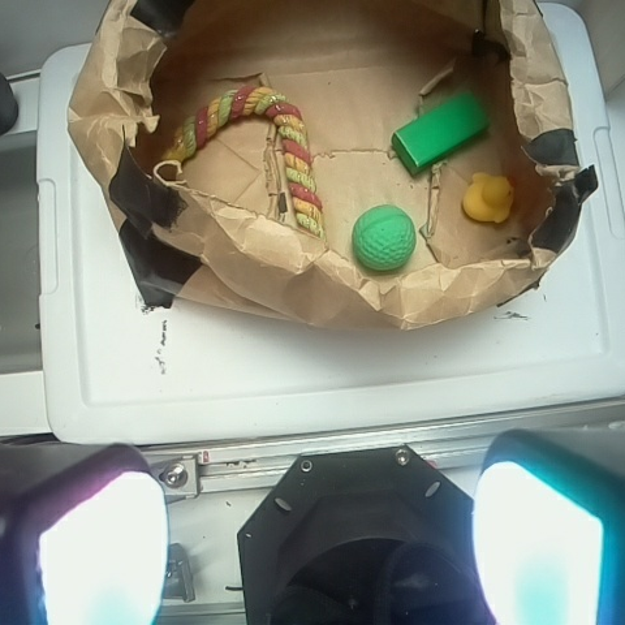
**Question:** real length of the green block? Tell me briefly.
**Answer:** 67 millimeters.

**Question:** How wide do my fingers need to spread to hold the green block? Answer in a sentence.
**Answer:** That'd be about 32 millimeters.

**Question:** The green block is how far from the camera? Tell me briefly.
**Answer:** 285 millimeters.

